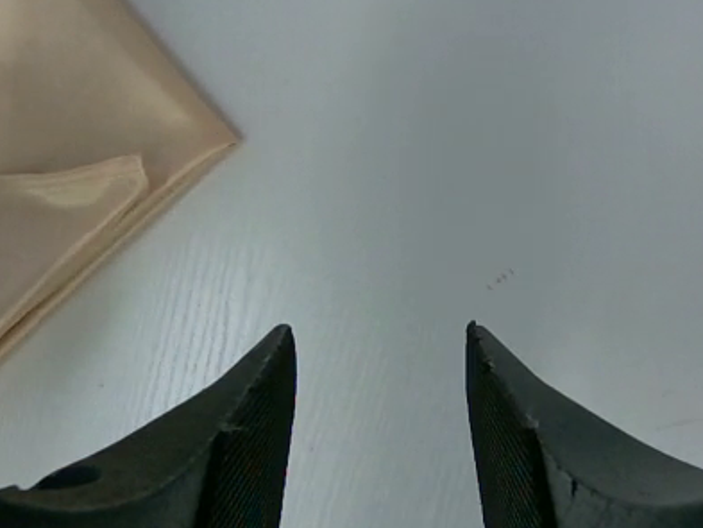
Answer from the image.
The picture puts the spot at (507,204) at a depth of 31.5 centimetres.
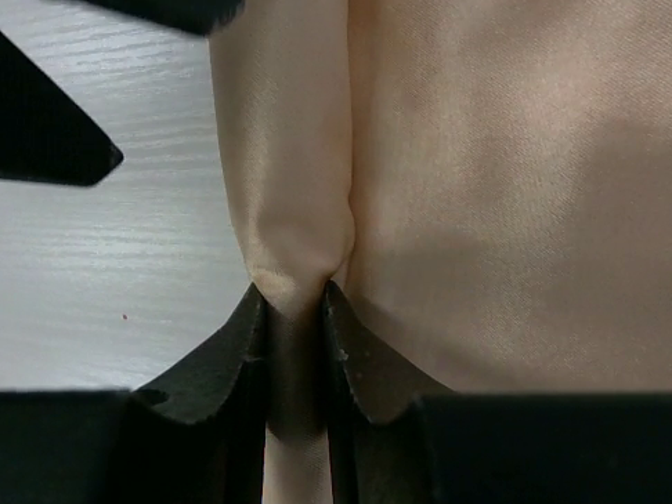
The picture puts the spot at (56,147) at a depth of 11.1 centimetres.
